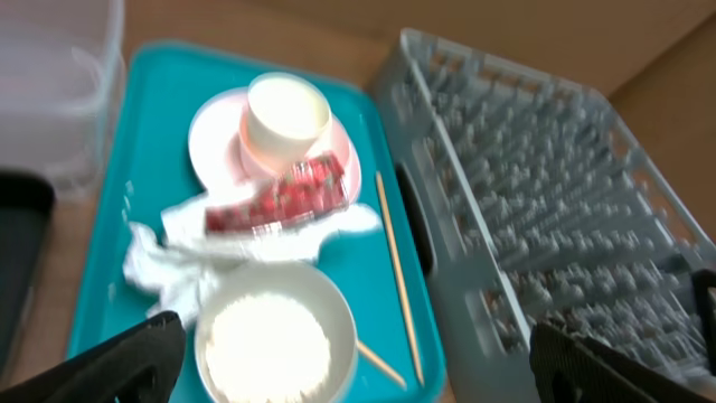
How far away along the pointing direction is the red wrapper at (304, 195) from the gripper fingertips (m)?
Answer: The red wrapper at (304, 195) is 0.219 m ahead.
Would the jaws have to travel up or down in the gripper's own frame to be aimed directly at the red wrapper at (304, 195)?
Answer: The gripper should go down.
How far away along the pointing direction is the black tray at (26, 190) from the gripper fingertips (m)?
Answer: The black tray at (26, 190) is 0.170 m ahead.
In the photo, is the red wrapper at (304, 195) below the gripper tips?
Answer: No.
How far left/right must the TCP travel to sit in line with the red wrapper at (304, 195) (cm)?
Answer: 4.7 cm left, roughly.
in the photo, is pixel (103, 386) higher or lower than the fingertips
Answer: In the photo, pixel (103, 386) appears lower than the fingertips.
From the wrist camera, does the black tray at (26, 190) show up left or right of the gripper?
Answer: Left.
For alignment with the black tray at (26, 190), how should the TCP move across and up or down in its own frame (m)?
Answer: It's 0.244 m left and 0.036 m down in the gripper's frame.
